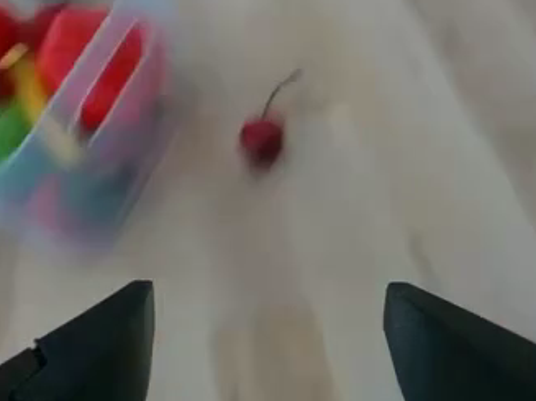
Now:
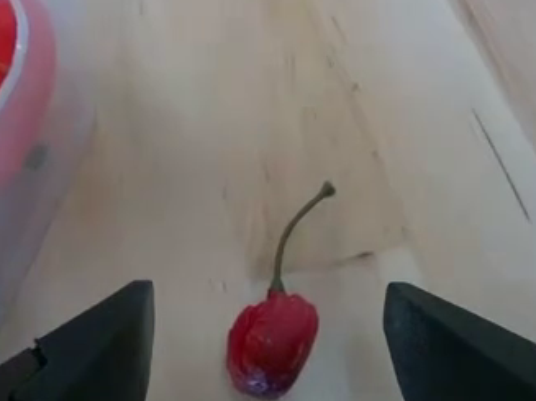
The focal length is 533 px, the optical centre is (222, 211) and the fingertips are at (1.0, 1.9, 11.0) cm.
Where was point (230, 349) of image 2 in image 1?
[240, 142]
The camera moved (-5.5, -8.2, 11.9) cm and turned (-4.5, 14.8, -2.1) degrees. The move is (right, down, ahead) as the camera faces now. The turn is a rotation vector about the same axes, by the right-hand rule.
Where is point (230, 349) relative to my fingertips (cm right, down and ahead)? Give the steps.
Match in image 1: (240, 142)
Lens distortion: small
With the camera's turn undone = (240, 142) rotated by (4.5, -14.8, 2.1) degrees = (103, 95)
Parallax in y = 95 - 349 = -254 px
Pixels from centre = 95 - 211 = -116 px
Depth = (focal length * move down - pixels from centre * move ahead) / parallax = (533 * (-8.2) - (-116) * 11.9) / (-254) = (-4370.6 - (-1380.4)) / (-254) = -2990.2 / (-254) = 11.8 cm
Right of the camera = (x - centre x) * depth / focal length = (230 - 222) * 11.8 / 533 = 0.2 cm
Down from the camera = (y - centre y) * depth / focal length = (349 - 211) * 11.8 / 533 = 3.1 cm
From the fingertips = (right, down, depth) - fingertips = (0.2, 3.1, 11.8) - (1.0, 1.9, 11.0) = (-0.8, 1.2, 0.8) cm
Between the fingers? maybe
